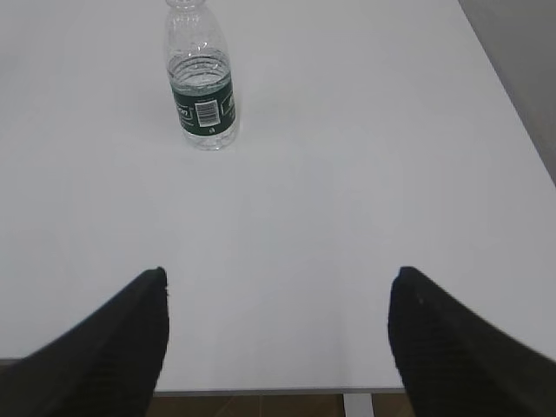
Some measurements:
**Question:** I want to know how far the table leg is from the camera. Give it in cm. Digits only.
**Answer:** 30.5

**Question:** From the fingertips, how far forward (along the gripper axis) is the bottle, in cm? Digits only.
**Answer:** 29.1

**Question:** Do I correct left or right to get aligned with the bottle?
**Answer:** left

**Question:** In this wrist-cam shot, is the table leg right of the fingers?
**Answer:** Yep

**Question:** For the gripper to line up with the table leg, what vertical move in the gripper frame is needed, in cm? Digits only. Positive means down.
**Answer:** 18.9

